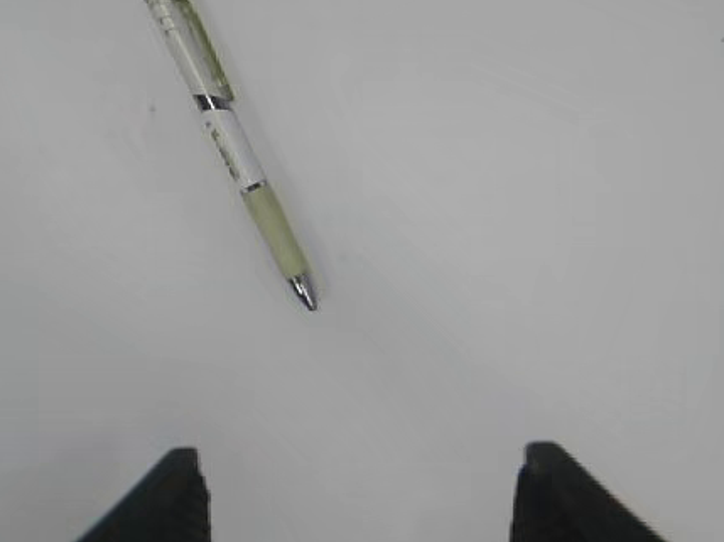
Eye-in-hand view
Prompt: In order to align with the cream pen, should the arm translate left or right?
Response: Left

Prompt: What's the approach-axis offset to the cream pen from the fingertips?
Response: 225 millimetres

